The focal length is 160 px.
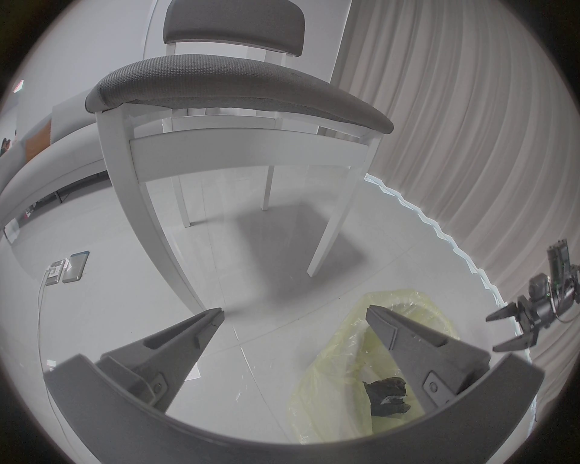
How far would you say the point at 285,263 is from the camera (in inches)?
19.90

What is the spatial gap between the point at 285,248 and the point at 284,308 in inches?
8.55

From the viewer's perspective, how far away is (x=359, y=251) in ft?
2.013

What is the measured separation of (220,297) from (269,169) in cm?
47.0

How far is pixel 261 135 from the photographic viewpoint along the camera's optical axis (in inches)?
5.21

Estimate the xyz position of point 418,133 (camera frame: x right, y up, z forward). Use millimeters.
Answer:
(1058, 821, 924)

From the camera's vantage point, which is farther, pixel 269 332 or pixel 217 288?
pixel 217 288

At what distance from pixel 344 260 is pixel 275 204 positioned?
0.413 meters

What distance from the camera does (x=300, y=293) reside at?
1.431 feet

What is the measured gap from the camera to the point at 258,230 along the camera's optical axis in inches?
23.39

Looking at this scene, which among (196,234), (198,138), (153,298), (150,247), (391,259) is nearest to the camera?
(198,138)

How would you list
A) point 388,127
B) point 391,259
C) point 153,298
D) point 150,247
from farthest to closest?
1. point 391,259
2. point 153,298
3. point 388,127
4. point 150,247

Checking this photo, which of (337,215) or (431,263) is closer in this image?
(337,215)

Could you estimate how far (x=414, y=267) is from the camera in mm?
603

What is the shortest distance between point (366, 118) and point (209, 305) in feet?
1.623

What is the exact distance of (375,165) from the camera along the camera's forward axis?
4.430 ft

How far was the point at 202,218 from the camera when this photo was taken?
58.6cm

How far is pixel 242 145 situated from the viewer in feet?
0.428

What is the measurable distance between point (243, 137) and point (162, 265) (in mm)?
179

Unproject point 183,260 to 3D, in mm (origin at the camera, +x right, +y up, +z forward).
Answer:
(-339, -88, 431)

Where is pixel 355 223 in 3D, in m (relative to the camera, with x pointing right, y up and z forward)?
(0.331, 0.051, 0.766)

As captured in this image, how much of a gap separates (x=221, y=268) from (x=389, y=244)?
745 mm

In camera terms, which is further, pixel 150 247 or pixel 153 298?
pixel 153 298
